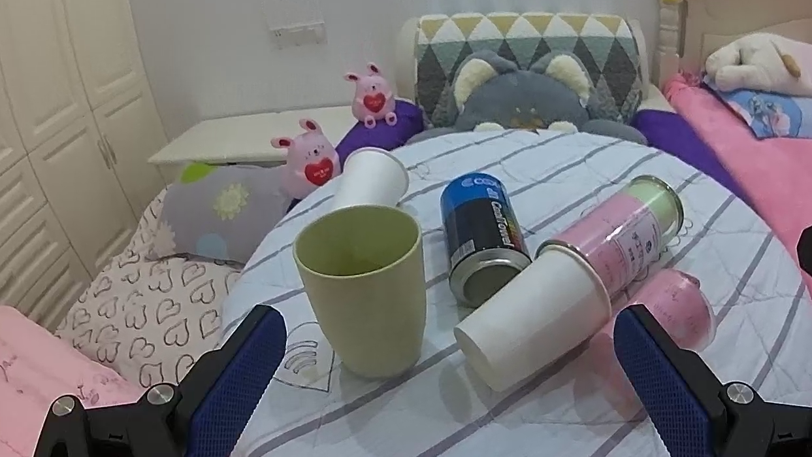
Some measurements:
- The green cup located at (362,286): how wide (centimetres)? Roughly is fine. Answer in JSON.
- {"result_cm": 7}
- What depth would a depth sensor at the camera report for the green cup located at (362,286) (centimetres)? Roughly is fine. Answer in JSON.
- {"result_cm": 21}
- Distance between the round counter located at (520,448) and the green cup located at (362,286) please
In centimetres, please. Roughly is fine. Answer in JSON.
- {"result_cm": 14}
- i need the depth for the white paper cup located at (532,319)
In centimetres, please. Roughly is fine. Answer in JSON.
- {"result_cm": 23}
